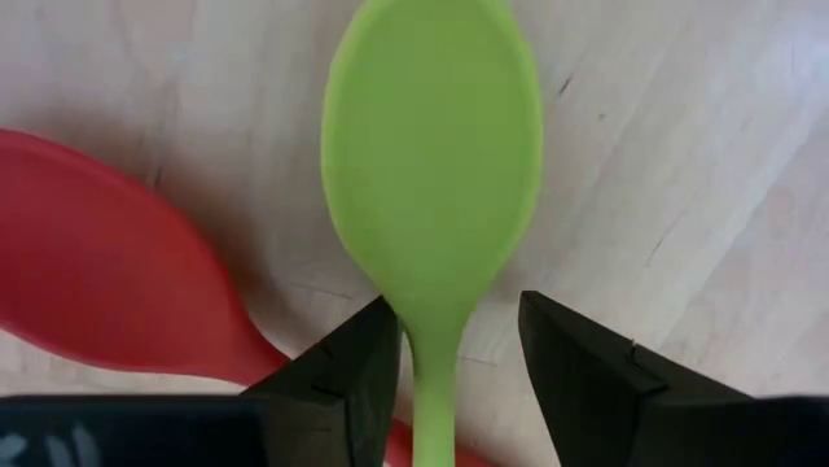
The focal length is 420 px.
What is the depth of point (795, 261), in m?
0.115
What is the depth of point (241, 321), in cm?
9.0
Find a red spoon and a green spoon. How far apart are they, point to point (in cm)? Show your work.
Red spoon: at (119, 299), depth ≈ 8.1 cm
Green spoon: at (433, 117), depth ≈ 7.7 cm
Offset across the image ≈ 7.0 cm
Depth offset = 8.1 − 7.7 = 0.4 cm
Distance = √(offset across the image² + depth offset²) = √(7.0² + 0.4²) = 7.0 cm
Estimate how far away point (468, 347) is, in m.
0.107
